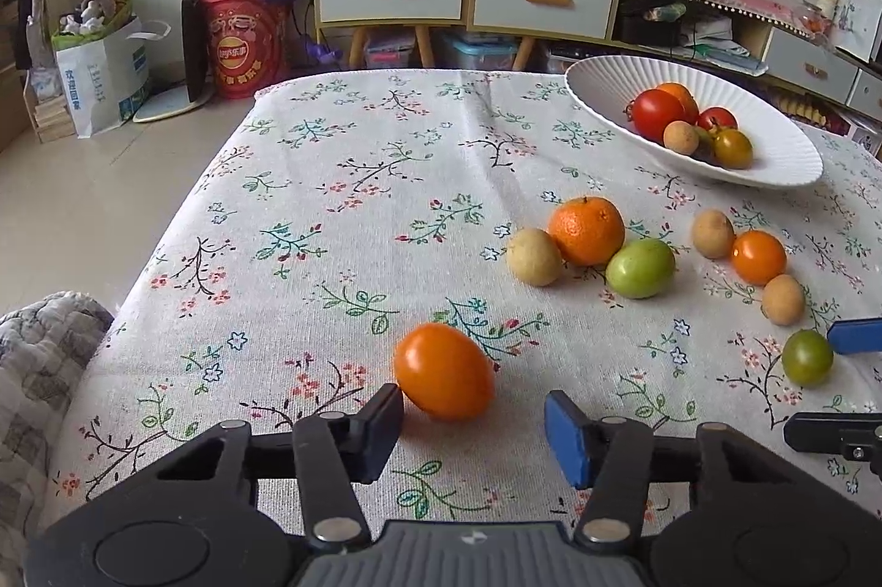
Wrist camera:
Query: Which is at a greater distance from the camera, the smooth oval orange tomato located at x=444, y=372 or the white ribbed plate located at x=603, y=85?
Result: The white ribbed plate
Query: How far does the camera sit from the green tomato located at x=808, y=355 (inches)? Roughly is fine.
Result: 7 inches
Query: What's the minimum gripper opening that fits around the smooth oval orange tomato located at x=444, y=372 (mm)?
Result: 36 millimetres
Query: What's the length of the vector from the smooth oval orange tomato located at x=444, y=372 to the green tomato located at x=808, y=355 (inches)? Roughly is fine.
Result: 7 inches
